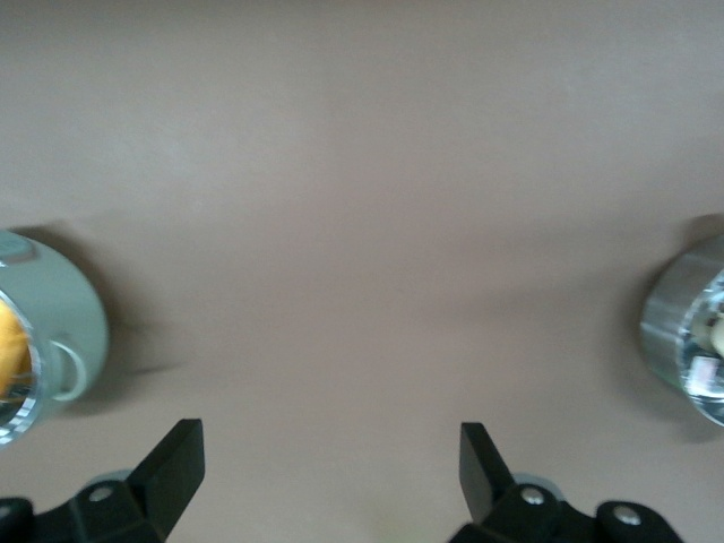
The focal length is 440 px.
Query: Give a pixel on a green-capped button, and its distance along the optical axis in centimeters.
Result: There isn't a green-capped button in this view.
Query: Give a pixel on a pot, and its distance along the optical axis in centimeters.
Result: column 70, row 328, 50 centimetres
